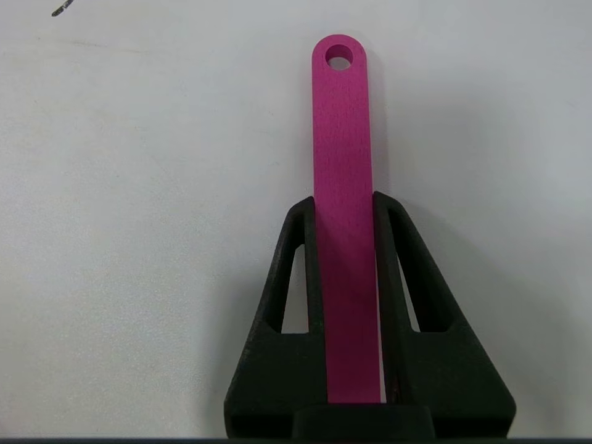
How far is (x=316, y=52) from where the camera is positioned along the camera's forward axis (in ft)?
0.439

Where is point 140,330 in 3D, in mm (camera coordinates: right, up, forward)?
(-49, -35, 129)

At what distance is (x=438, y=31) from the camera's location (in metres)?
0.138

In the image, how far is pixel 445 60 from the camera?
0.447 feet

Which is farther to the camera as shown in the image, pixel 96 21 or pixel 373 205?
pixel 96 21

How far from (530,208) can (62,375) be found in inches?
6.24

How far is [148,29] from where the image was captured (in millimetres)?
149

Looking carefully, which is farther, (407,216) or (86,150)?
(86,150)

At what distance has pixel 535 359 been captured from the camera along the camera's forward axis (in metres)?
0.117

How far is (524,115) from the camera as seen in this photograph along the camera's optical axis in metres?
0.131

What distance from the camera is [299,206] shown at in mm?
124

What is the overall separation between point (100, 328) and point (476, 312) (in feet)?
0.391

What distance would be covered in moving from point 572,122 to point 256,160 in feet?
0.348

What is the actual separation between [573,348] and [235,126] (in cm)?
12.8

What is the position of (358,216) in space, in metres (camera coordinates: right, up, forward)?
(0.019, 0.002, 0.121)

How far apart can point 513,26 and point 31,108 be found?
173mm

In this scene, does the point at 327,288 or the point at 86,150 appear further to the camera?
the point at 86,150

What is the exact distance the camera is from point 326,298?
118mm

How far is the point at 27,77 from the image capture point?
149 mm

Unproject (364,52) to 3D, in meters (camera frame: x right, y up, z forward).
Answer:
(0.023, 0.057, 0.133)

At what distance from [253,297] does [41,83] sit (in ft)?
0.360
